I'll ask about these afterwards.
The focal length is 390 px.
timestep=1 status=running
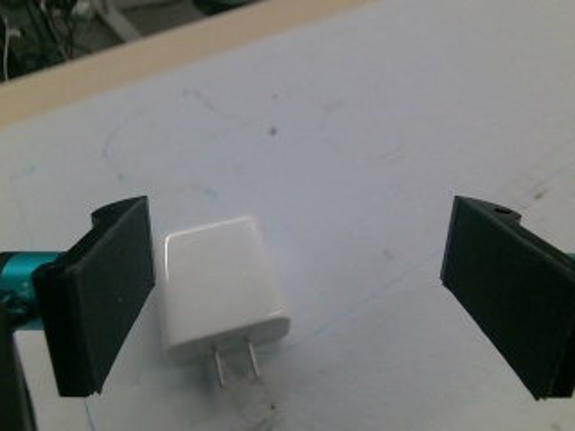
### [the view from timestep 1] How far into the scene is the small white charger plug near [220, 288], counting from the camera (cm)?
14.6

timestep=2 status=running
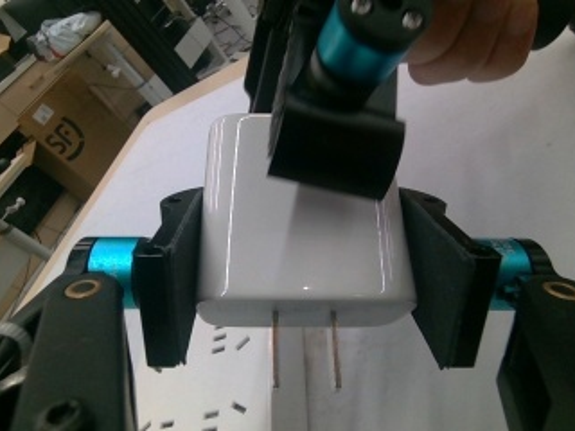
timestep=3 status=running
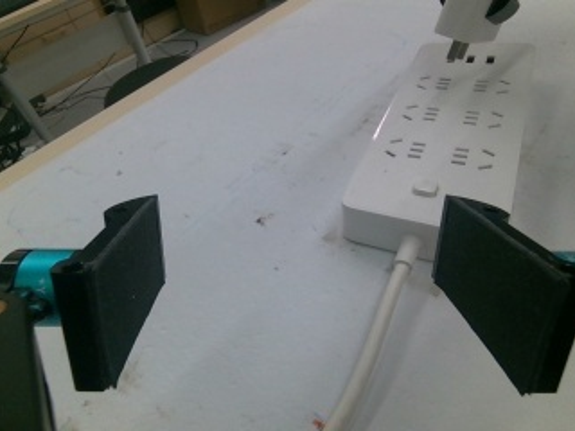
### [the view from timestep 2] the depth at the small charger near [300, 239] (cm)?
8.7

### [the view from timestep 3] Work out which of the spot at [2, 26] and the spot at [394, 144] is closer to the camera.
spot at [394, 144]

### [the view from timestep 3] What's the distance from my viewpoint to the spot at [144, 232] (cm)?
9.0

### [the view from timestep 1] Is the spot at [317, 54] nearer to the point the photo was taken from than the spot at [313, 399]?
No.

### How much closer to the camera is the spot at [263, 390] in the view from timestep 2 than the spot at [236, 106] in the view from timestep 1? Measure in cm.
8.9

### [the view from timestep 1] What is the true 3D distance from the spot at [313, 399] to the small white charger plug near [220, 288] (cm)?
5.4

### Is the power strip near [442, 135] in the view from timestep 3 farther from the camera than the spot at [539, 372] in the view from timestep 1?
Yes.

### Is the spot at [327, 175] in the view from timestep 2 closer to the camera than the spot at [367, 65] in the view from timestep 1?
Yes.

